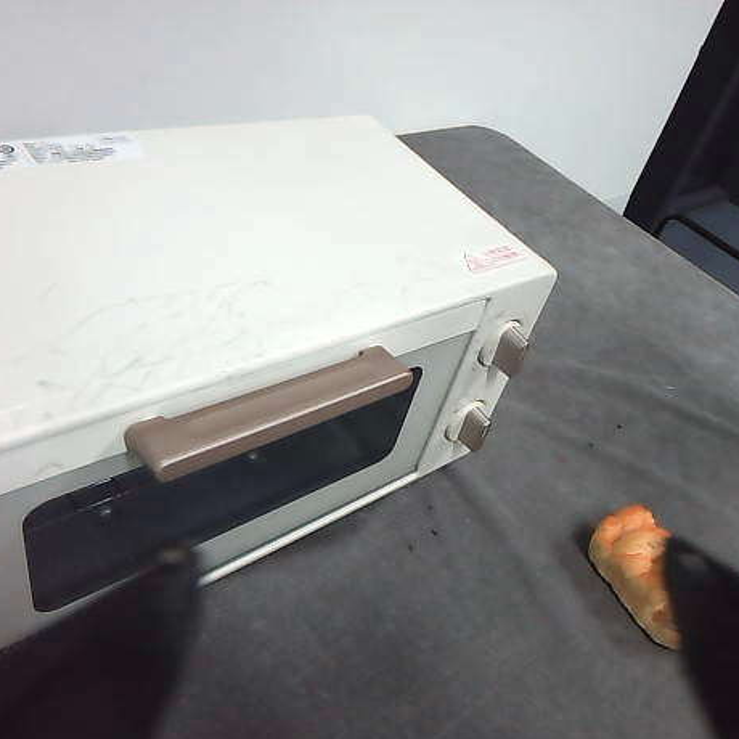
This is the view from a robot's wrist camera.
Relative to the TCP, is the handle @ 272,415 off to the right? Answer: no
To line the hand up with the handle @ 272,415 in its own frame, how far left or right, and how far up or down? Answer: left: 7.1 centimeters / down: 5.3 centimeters
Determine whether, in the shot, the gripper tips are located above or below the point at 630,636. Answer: above
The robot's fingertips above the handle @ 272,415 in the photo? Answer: no
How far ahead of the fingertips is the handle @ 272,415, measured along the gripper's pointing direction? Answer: around 19.0 centimeters
